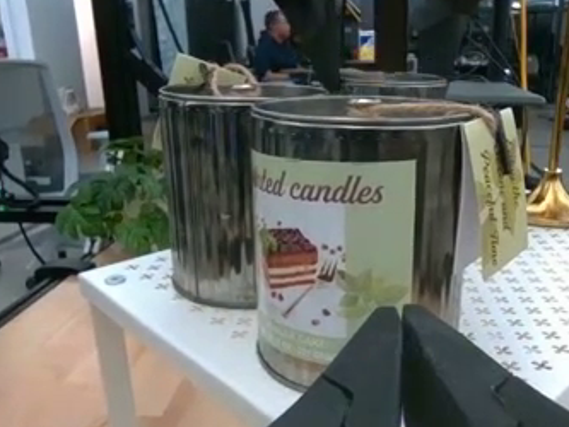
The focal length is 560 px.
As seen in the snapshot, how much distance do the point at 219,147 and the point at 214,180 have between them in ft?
0.04

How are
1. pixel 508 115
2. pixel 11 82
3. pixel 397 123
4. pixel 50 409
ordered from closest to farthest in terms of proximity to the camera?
pixel 397 123 → pixel 508 115 → pixel 50 409 → pixel 11 82

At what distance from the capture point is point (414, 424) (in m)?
0.09

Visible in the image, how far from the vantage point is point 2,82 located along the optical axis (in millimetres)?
2326

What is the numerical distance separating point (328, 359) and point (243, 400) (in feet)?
0.11

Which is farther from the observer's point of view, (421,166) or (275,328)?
(275,328)

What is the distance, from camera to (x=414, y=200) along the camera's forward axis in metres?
0.15

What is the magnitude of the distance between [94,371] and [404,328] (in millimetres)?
415

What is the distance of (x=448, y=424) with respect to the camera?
6.9 centimetres

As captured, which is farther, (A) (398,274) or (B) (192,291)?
(B) (192,291)

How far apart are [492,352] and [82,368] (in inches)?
14.26

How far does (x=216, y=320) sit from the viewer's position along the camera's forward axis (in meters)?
0.23

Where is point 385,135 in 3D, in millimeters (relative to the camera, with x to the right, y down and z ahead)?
(28, -21, 150)

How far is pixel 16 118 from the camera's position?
2.40 m

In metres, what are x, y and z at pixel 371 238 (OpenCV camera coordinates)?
(0.025, 0.007, 0.157)

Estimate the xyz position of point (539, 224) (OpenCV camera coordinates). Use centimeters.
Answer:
(16.4, 0.7, 33.9)

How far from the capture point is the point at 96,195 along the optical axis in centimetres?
65.7

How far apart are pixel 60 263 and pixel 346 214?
0.58 m

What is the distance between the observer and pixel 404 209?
0.510 ft

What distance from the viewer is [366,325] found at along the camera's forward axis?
3.68 inches

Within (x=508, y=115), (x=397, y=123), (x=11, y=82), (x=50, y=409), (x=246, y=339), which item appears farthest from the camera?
(x=11, y=82)

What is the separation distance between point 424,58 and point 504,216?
23.3 cm

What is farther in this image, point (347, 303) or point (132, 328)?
point (132, 328)
